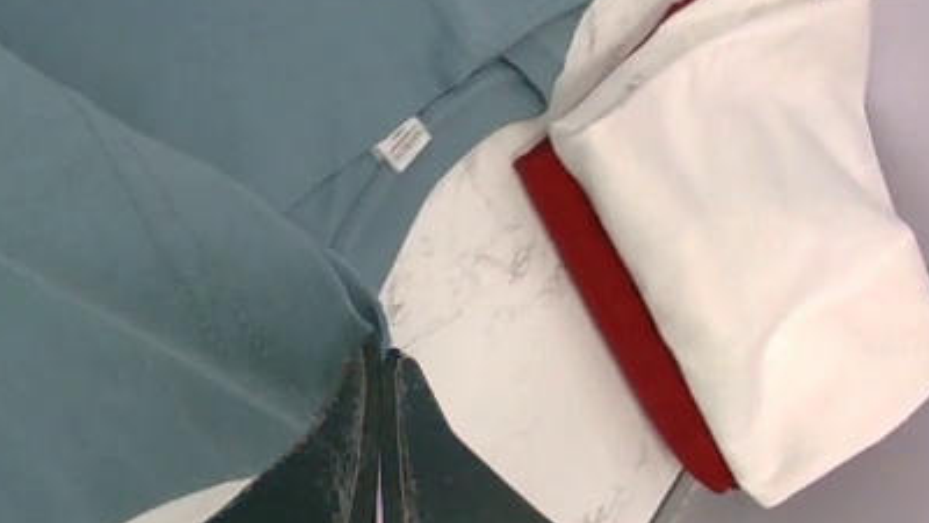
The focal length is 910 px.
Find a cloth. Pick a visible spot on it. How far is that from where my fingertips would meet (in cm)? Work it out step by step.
Where the fingertips would meet: pixel (381, 378), depth ≈ 14.9 cm
Cloth: pixel (718, 154), depth ≈ 44.0 cm
Ahead = object depth − fingertip depth = 44.0 − 14.9 = 29.1 cm
Right of the fingertips ≈ 16.0 cm
Down from the fingertips ≈ -6.7 cm
Total distance = √(ahead² + right² + down²) = √(29.1² + 16.0² + (-6.7)²) = 33.9 cm
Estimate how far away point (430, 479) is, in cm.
9.3
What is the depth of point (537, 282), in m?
0.45
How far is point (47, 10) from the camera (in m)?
0.31
